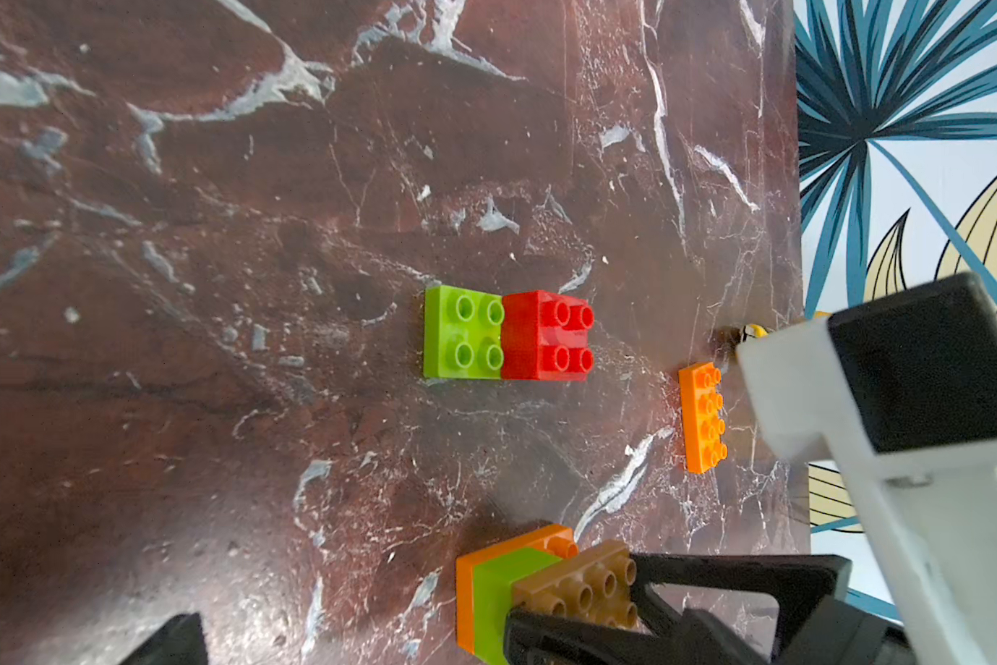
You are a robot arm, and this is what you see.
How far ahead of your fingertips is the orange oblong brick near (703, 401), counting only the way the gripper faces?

20.6 cm.

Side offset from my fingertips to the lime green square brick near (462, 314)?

Right by 0.9 cm.

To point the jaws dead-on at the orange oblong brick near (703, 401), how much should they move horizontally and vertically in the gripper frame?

Right by 17.2 cm / down by 7.8 cm.

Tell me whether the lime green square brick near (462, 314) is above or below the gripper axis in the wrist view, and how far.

Up by 1.9 cm.

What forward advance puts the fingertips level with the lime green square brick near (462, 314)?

10.7 cm.

